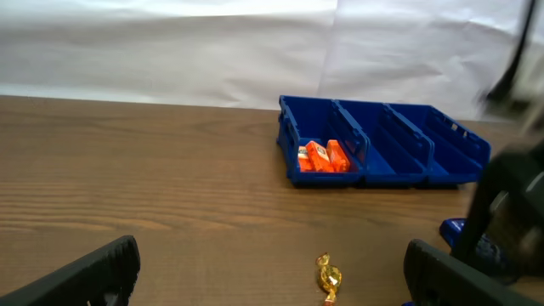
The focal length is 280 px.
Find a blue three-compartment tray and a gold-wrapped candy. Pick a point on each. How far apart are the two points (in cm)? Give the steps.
Blue three-compartment tray: at (406, 144), depth ≈ 42.8 cm
Gold-wrapped candy: at (329, 275), depth ≈ 26.5 cm
Gap across the image ≈ 20.5 cm
Depth gap = 42.8 - 26.5 = 16.3 cm
Total distance = sqrt(gap across the image^2 + depth gap^2) = sqrt(20.5^2 + 16.3^2) = 26.2 cm
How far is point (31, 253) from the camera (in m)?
0.261
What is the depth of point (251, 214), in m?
0.338
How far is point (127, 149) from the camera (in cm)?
42.7
